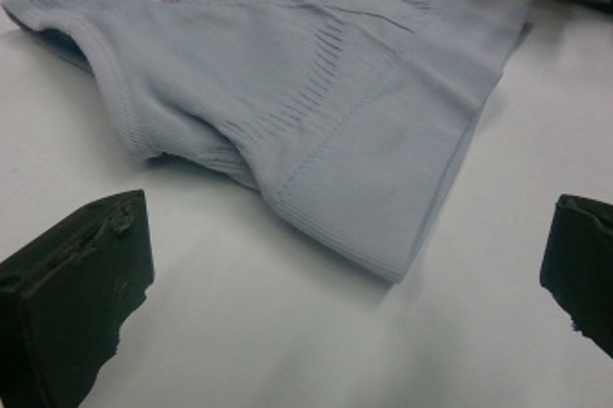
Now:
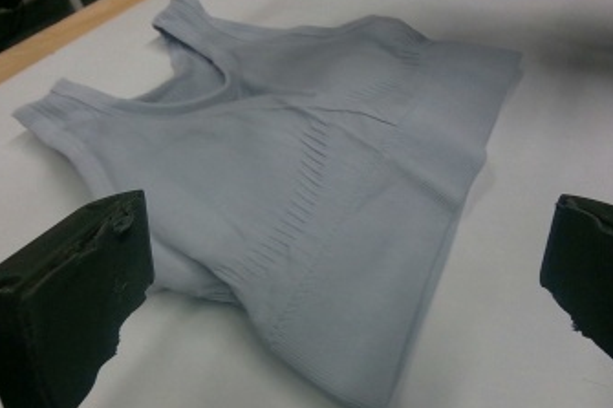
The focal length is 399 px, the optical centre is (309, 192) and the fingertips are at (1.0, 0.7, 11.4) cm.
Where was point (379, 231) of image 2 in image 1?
[394, 124]
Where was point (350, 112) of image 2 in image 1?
[369, 14]
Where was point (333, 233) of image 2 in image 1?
[347, 118]
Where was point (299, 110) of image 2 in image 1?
[315, 8]
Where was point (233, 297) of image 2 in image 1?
[237, 159]
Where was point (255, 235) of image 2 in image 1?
[264, 107]
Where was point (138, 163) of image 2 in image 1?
[139, 38]
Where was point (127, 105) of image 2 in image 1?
out of view
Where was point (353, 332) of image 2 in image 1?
[368, 202]
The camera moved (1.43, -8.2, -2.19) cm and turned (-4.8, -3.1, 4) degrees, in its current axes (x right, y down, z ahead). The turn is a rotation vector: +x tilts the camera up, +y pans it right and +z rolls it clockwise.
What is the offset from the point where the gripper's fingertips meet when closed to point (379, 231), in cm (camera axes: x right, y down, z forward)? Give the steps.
Match in image 1: (394, 124)
Lens distortion: small
Corrected for the turn = (394, 124) rotated by (4.8, 3.1, -4) degrees = (412, 81)
Shift in y = 81 - 231 = -150 px
Pixels from centre = 81 - 192 = -111 px
Depth = (focal length * move down - pixels from centre * move ahead) / shift = (399 * (-8.2) - (-111) * (-2.19)) / (-150) = (-3271.8 - 243.09) / (-150) = -3514.89 / (-150) = 23.4 cm
Right of the camera = (x - centre x) * depth / focal length = (379 - 309) * 23.4 / 399 = 4.1 cm
Down from the camera = (y - centre y) * depth / focal length = (231 - 192) * 23.4 / 399 = 2.3 cm
From the fingertips = (right, down, depth) - fingertips = (4.1, 2.3, 23.4) - (1.0, 0.7, 11.4) = (3.1, 1.6, 12.0) cm
Is that point where the fingertips would close? no
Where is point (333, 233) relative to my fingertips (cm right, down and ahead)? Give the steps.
Match in image 1: (347, 118)
Lens distortion: small
Corrected for the turn = (347, 118) rotated by (4.8, 3.1, -4) degrees = (363, 79)
Shift in y = 79 - 233 = -154 px
Pixels from centre = 79 - 192 = -113 px
Depth = (focal length * move down - pixels from centre * move ahead) / shift = (399 * (-8.2) - (-113) * (-2.19)) / (-154) = (-3271.8 - 247.47) / (-154) = -3519.27 / (-154) = 22.9 cm
Right of the camera = (x - centre x) * depth / focal length = (333 - 309) * 22.9 / 399 = 1.4 cm
Down from the camera = (y - centre y) * depth / focal length = (233 - 192) * 22.9 / 399 = 2.4 cm
From the fingertips = (right, down, depth) - fingertips = (1.4, 2.4, 22.9) - (1.0, 0.7, 11.4) = (0.4, 1.7, 11.5) cm
Is that point where the fingertips would close? no
